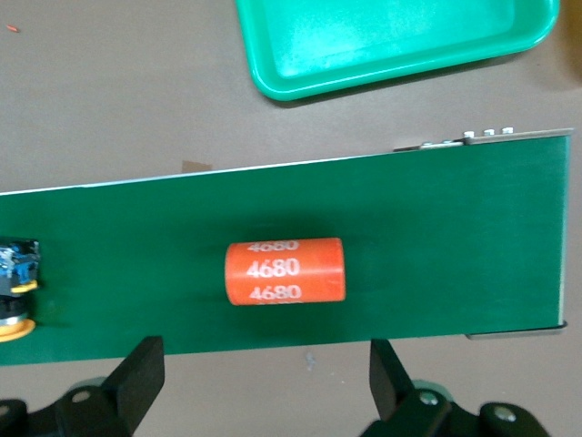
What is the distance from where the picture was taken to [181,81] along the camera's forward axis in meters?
0.33

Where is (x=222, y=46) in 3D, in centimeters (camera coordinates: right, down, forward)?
(-6.5, -15.8, 31.9)

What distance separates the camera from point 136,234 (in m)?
0.28

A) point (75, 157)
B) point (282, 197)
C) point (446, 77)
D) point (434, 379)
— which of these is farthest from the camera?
point (434, 379)

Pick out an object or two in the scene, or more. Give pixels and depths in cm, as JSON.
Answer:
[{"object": "orange numbered cylinder", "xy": [285, 270], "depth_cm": 18.7}]

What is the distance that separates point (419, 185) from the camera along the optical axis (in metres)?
0.26

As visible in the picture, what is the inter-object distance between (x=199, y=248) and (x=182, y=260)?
18mm

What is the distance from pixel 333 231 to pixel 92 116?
0.847ft

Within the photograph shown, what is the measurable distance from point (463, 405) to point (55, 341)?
404 millimetres

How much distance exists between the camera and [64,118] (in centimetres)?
33.9

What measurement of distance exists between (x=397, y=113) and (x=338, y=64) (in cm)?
7.0

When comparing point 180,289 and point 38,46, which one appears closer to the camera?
point 180,289

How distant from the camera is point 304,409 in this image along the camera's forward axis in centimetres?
38.3

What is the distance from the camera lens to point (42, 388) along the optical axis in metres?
0.39

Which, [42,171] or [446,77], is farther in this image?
[42,171]

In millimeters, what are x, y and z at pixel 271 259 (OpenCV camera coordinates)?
(-12, 21, 189)

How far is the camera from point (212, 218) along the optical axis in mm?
275

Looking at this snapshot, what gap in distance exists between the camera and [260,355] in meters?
0.37
